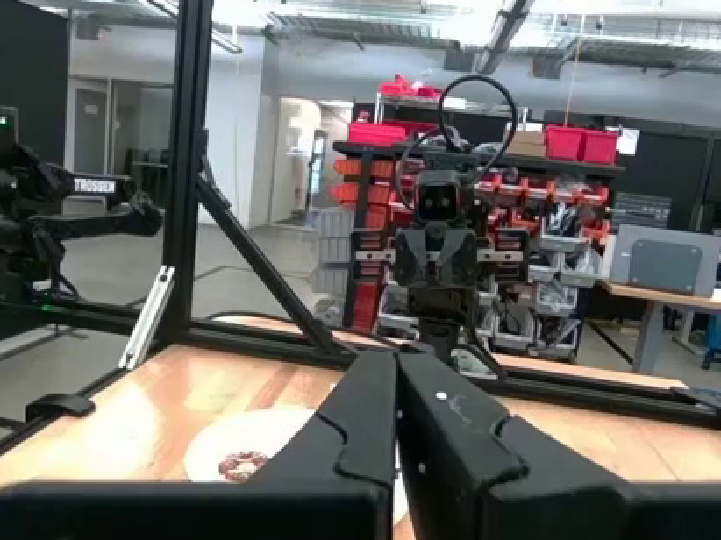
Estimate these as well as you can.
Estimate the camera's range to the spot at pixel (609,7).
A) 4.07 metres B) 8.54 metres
A)
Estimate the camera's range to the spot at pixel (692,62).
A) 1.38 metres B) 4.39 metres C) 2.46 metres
B)
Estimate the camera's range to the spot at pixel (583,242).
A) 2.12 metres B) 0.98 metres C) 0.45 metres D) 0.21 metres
A)
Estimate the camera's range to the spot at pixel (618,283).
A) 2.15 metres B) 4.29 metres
A)
